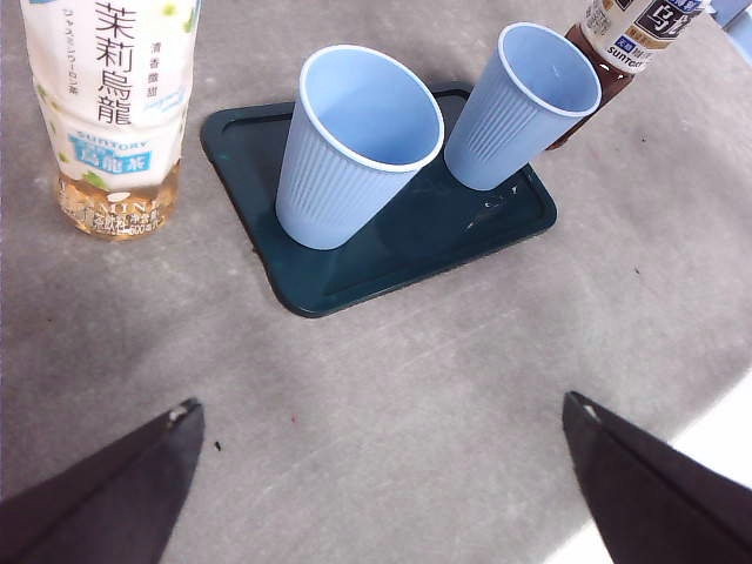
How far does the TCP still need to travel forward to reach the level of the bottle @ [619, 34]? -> 33.6 cm
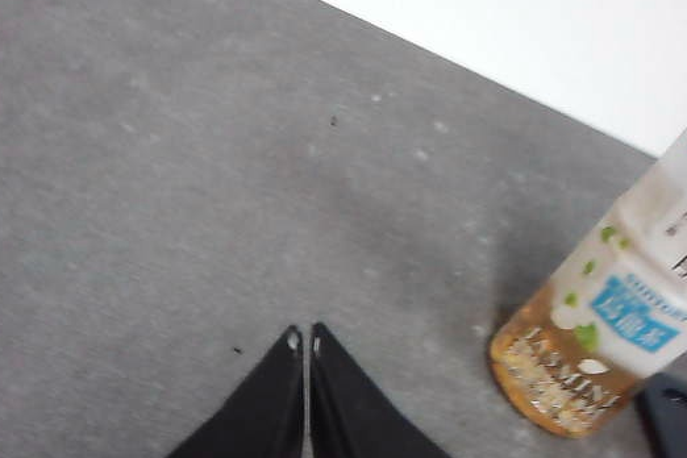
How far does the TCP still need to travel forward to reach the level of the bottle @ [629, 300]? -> 11.6 cm
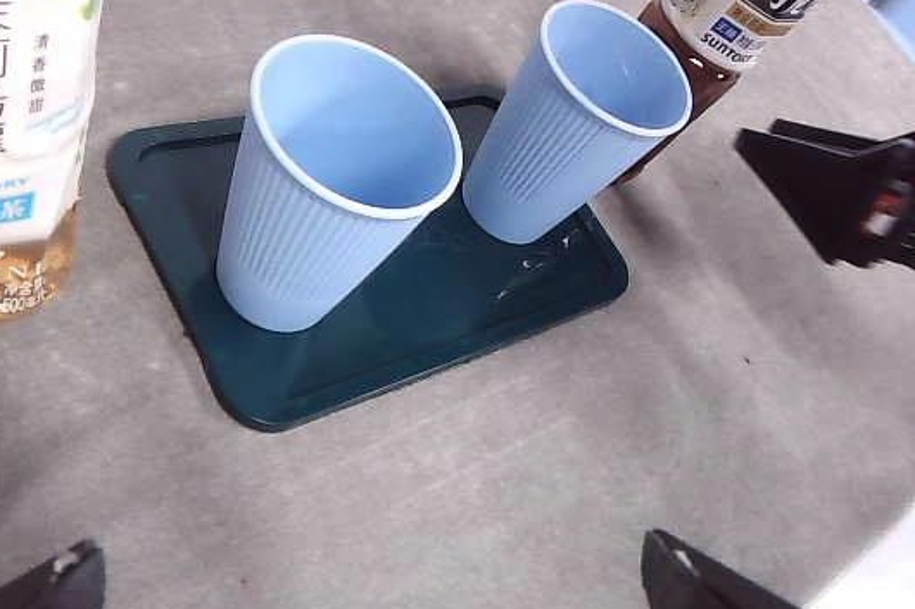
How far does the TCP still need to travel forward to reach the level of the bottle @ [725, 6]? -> 33.3 cm
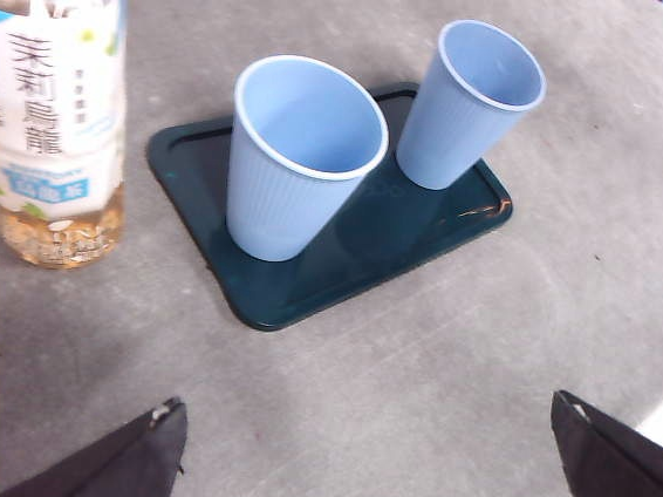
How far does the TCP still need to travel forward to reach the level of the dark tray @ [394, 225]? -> 29.7 cm
